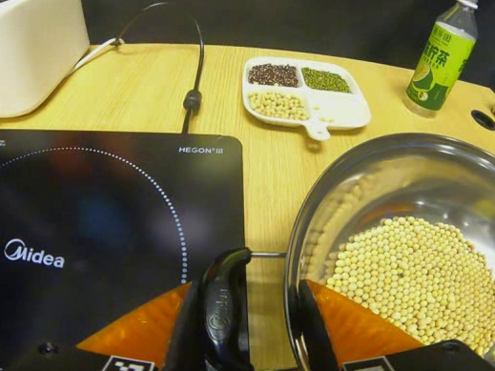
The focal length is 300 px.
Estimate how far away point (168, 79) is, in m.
0.375
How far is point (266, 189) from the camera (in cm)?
25.1
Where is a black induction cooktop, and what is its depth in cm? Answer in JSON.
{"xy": [80, 217], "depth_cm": 16.4}
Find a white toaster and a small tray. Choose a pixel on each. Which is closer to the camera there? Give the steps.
White toaster: pixel (16, 43), depth: about 22.8 cm
Small tray: pixel (339, 110), depth: about 33.6 cm
Comparison: 22.8 < 33.6
Answer: white toaster
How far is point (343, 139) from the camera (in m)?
0.316
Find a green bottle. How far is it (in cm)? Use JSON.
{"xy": [453, 36], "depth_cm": 27.9}
